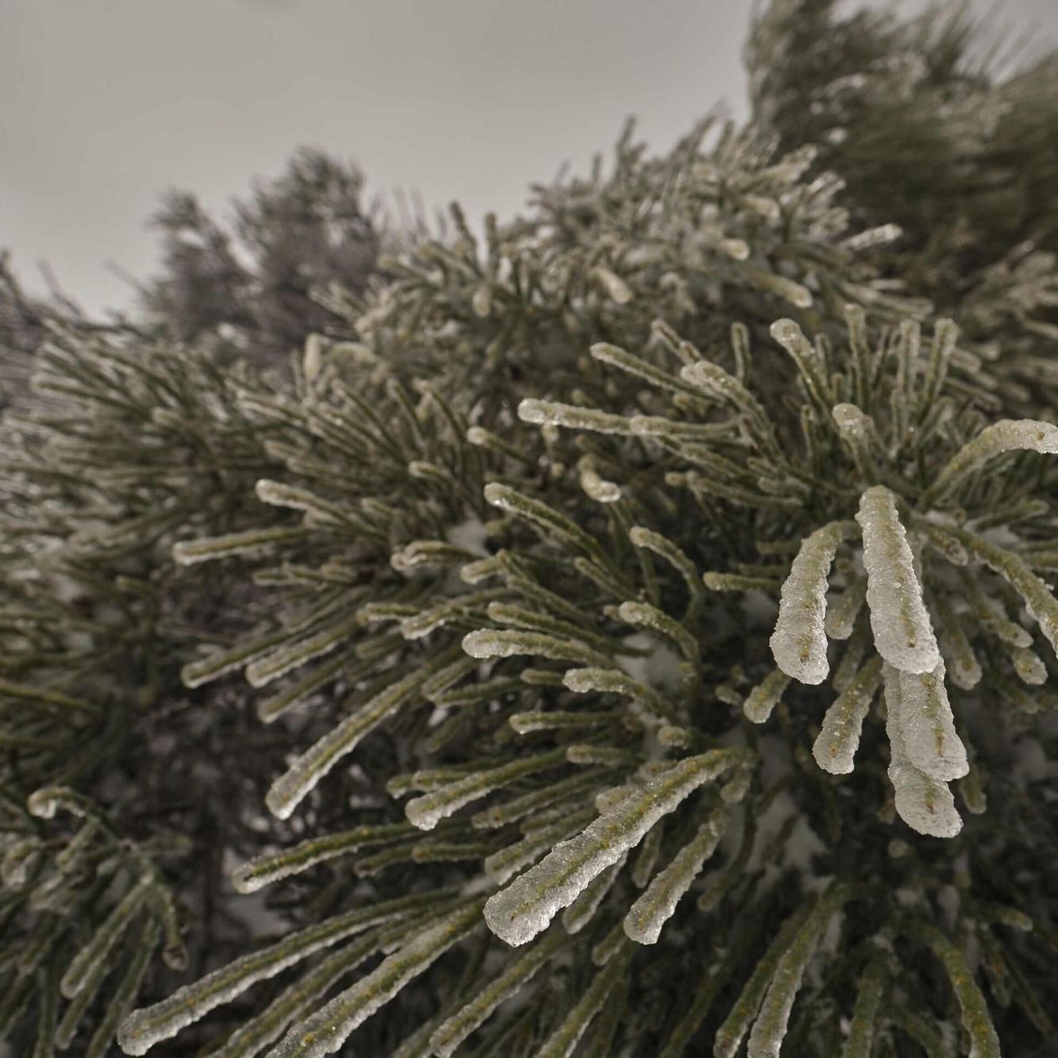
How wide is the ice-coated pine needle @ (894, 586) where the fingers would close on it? approximately 7 mm
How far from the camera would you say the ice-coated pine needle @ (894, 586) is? approximately 129 mm
